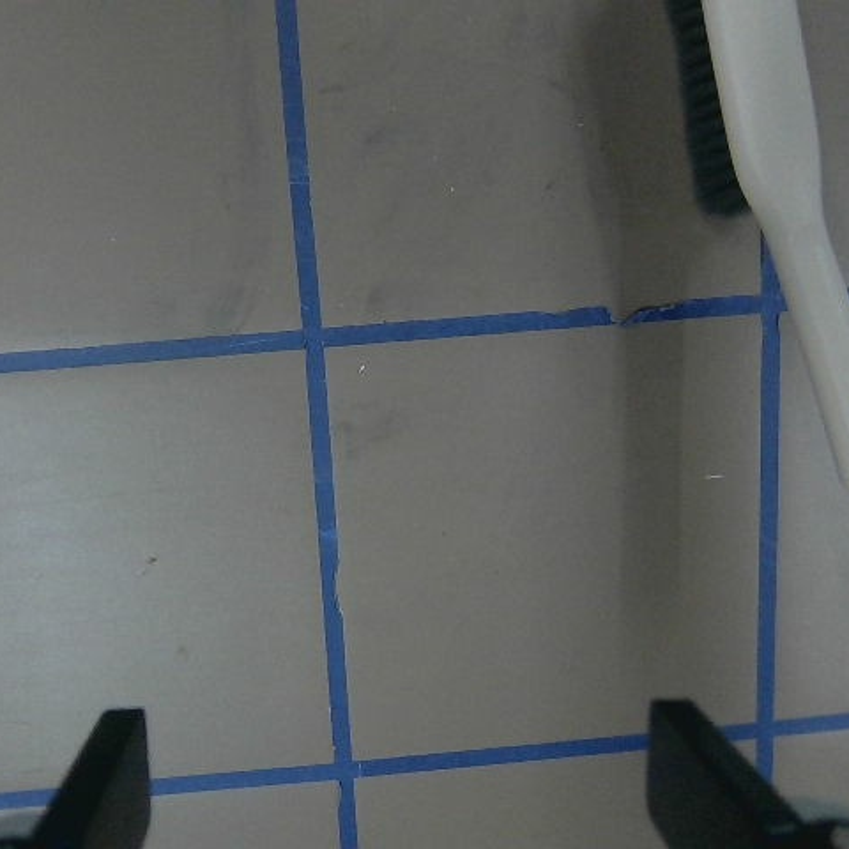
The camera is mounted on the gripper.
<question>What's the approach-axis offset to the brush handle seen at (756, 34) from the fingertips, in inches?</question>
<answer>8.2 in</answer>
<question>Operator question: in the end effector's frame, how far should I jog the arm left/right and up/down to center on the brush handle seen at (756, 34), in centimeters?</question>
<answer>16.9 cm to the right / 20.8 cm up</answer>
